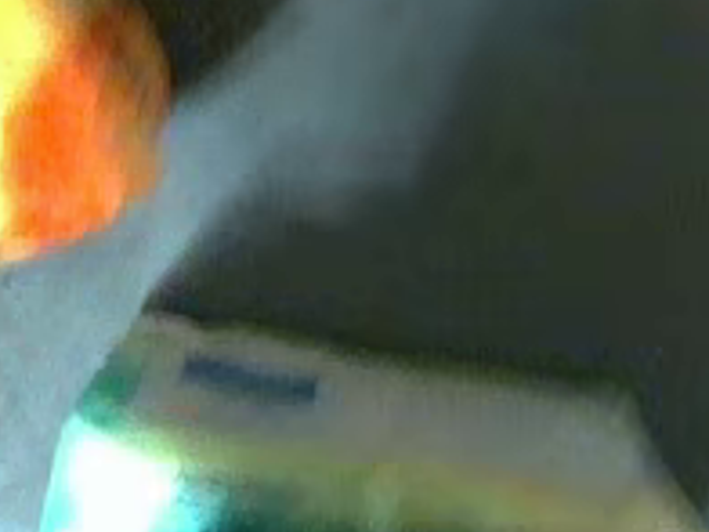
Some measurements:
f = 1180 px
**Depth to pixel (689, 461), please.**
5 inches.

**Depth estimate for pixel (479, 410), please.**
4 inches.

**What's the depth to pixel (381, 215)?**
4 inches.

**So how far away from us is pixel (591, 186) in this picture?**
4 inches.

